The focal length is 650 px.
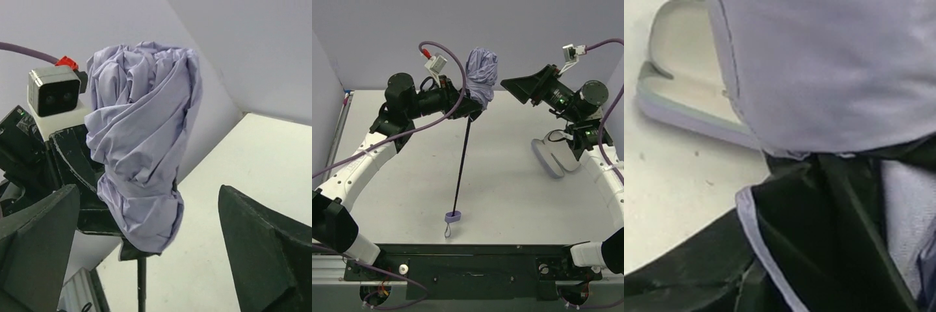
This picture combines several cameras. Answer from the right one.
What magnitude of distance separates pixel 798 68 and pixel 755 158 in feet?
1.680

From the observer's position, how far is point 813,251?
0.099m

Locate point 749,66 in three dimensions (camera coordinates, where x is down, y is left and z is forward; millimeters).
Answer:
(-14, 4, 100)

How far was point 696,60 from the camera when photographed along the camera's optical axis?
636 millimetres

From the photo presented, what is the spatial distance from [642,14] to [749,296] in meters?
0.598

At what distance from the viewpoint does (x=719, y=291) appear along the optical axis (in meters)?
0.075

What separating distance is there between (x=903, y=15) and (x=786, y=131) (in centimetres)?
2.7

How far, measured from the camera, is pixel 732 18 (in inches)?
3.85

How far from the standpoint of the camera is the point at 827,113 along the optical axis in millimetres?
97

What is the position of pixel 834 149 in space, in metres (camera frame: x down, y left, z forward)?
(-0.001, -0.009, 0.100)

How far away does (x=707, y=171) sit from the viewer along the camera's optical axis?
0.581 meters

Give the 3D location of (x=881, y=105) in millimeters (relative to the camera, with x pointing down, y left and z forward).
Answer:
(-7, -15, 93)

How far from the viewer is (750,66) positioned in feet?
0.328

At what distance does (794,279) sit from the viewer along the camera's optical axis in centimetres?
9.3

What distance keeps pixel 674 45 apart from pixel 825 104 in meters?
0.556

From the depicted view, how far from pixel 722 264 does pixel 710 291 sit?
12 millimetres

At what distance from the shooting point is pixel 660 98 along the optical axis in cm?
57.4
